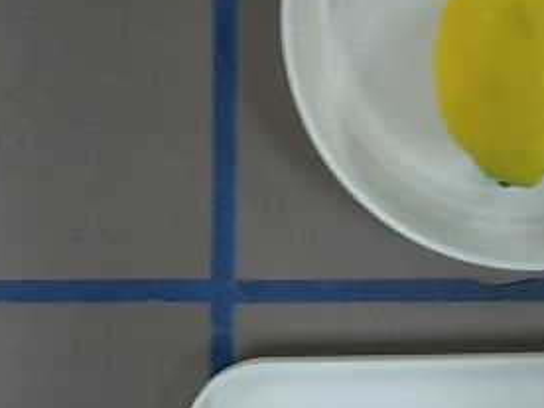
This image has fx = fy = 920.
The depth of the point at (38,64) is 356mm.
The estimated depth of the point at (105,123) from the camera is 364mm.
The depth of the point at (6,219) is 367mm.
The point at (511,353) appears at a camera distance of 404mm.
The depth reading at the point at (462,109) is 334mm.
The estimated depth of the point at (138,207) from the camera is 373mm.
